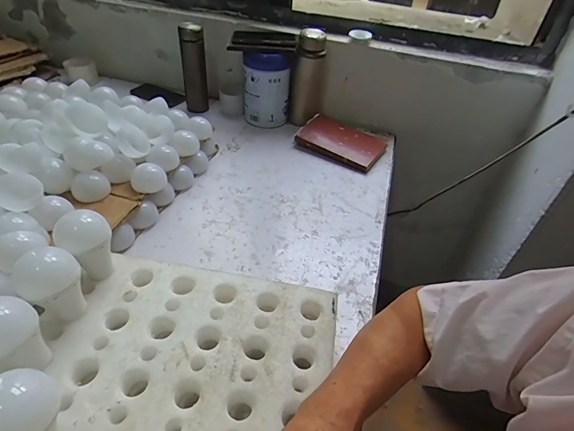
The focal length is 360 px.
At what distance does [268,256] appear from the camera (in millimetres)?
656

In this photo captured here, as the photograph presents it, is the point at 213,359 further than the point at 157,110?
No

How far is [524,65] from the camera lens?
0.875 m

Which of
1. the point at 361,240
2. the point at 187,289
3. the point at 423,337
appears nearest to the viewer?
the point at 423,337

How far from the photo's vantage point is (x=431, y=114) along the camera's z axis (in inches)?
37.49

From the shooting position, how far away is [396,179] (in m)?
1.108

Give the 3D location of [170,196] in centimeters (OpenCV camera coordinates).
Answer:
(-24.2, -4.0, 74.6)

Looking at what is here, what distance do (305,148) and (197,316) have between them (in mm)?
571

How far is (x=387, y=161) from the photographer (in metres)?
0.925

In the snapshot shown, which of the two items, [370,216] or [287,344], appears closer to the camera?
[287,344]

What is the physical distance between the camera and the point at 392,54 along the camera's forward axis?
0.918m

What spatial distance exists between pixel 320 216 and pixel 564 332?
1.724 ft

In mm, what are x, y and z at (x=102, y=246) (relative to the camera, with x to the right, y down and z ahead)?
(-242, 41, 475)

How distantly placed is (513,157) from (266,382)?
807mm

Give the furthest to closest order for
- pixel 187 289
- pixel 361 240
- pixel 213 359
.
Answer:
pixel 361 240 → pixel 187 289 → pixel 213 359

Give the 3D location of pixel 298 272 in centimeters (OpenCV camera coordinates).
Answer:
(2.1, 10.0, 63.4)

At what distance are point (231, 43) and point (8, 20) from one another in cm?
87.2

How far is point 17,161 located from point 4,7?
941mm

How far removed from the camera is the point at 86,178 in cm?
65.8

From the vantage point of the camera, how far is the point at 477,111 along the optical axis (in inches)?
36.01

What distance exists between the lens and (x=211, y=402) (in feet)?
1.283

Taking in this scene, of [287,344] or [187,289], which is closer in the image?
[287,344]

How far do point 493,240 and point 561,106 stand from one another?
1.349ft
